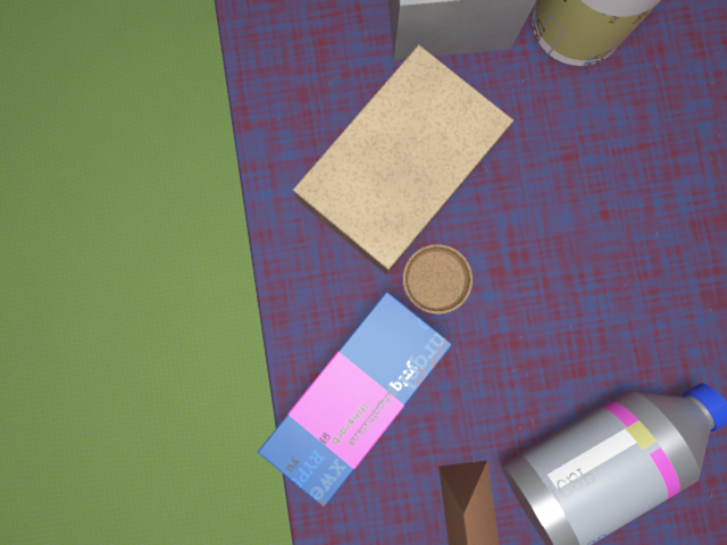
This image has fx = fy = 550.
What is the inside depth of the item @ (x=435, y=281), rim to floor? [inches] 0.3
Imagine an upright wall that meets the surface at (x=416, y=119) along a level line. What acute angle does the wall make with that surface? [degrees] 90
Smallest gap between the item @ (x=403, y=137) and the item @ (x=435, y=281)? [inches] 0.2
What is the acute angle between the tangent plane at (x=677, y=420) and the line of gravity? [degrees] 47
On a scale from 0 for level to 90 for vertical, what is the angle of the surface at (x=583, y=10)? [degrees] 90
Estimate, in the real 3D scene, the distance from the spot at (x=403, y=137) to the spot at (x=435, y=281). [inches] 4.3
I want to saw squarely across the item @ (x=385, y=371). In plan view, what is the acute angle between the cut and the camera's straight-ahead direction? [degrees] 51
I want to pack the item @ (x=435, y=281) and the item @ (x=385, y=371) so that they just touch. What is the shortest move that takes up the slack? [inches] 0.4
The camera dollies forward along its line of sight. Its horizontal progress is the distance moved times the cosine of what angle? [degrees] 85
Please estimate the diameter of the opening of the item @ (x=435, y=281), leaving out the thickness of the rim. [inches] 1.9
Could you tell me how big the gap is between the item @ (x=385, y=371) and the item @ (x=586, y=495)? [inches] 3.3
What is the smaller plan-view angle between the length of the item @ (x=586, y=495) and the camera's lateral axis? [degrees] 29
